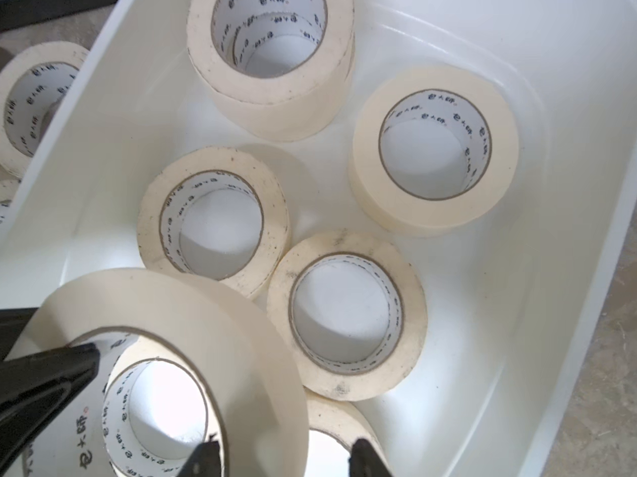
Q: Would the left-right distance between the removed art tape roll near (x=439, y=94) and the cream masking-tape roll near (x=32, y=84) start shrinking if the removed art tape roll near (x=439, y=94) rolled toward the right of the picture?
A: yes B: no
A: B
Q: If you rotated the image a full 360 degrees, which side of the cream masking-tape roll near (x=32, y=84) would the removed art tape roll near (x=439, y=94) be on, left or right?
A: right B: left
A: A
